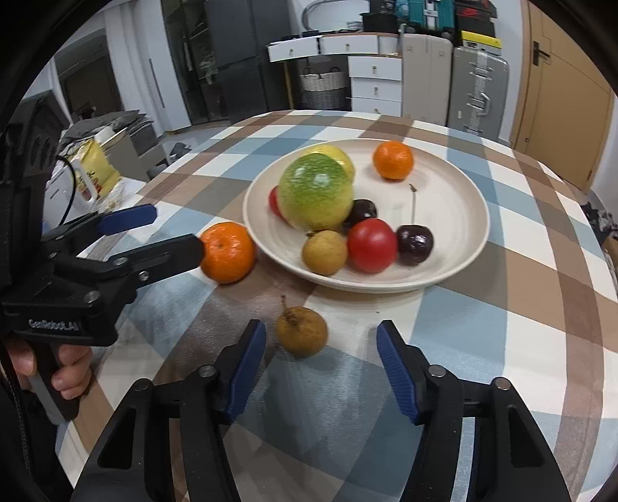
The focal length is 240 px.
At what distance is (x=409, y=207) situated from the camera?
188 mm

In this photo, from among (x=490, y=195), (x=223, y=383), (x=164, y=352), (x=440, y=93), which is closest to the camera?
(x=223, y=383)

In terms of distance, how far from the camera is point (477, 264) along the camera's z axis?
0.15 meters

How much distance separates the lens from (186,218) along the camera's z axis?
222 mm

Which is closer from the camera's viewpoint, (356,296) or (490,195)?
(356,296)

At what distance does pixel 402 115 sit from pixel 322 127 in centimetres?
128.5

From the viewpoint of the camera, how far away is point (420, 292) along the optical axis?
14.1 centimetres

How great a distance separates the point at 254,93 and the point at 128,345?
6.933 feet

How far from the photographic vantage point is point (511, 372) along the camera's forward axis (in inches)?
3.83

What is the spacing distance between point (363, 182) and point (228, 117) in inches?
98.87

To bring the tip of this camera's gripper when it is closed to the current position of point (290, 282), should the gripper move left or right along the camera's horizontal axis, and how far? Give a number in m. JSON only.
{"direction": "left", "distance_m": 0.021}

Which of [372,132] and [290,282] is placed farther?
[372,132]

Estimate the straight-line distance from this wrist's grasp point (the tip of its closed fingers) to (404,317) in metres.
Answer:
0.05

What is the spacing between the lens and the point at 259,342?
10.4cm

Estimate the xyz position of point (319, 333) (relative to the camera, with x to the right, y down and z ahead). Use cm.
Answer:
(-0.1, 3.2, 11.1)

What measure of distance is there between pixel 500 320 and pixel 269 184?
217 mm

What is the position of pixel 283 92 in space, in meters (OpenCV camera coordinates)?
(-0.313, -1.475, 1.575)

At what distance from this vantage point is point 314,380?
11.5 cm

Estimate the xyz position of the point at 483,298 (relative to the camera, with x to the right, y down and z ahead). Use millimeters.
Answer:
(109, 21, 132)

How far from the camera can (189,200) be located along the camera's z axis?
24.6 centimetres

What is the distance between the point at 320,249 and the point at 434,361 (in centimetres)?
9.0

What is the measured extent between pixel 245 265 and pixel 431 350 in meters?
0.12

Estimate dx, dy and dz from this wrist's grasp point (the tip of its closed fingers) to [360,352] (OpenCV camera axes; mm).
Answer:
(20, 10, -7)

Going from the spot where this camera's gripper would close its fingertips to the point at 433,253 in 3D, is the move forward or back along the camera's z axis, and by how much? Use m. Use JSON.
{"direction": "forward", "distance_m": 0.026}

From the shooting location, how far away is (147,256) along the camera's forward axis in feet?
0.29

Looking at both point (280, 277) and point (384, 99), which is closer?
point (280, 277)

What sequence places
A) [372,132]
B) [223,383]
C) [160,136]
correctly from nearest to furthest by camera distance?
1. [223,383]
2. [372,132]
3. [160,136]
